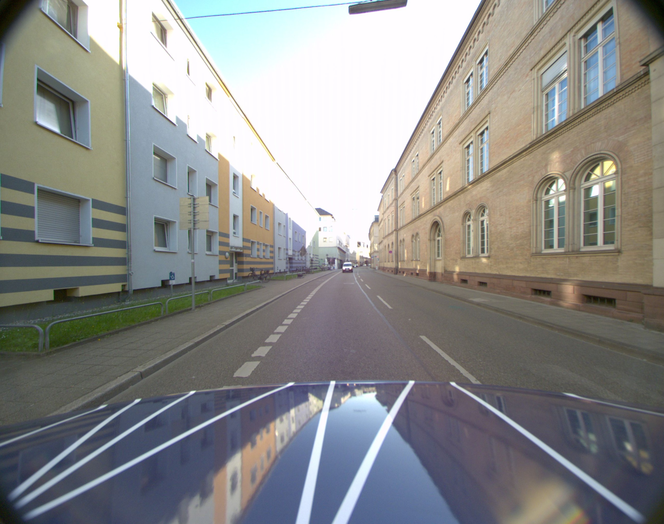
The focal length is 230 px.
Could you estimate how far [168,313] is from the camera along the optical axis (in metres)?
6.97

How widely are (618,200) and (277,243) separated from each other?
2311 cm

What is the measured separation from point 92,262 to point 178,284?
3.63 metres

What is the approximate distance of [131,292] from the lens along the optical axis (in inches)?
313

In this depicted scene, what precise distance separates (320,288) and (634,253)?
12.3m

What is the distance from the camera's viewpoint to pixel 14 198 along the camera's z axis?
507 cm

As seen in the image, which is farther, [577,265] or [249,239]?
[249,239]

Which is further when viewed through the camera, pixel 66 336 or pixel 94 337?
pixel 94 337

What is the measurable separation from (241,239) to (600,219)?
17357 millimetres

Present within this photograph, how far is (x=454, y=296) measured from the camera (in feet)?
37.3

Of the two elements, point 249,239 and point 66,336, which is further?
point 249,239

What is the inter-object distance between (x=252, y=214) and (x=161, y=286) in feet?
35.8

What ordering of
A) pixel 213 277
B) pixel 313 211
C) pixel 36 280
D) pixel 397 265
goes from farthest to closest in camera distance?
pixel 313 211
pixel 397 265
pixel 213 277
pixel 36 280

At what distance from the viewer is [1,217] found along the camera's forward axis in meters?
4.88

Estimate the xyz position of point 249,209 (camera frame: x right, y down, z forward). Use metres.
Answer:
(-6.46, -4.20, 17.88)

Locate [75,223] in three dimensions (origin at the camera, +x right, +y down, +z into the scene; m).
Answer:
(-7.23, -1.14, 6.54)

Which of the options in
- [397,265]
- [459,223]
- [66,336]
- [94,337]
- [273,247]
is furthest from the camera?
[397,265]

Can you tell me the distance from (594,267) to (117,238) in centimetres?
1440

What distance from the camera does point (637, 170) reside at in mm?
5619

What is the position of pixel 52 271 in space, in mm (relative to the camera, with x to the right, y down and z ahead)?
(-6951, 165, 5769)

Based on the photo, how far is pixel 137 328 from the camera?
5482mm

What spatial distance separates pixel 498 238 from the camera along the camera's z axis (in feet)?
35.3

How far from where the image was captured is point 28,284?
531 cm
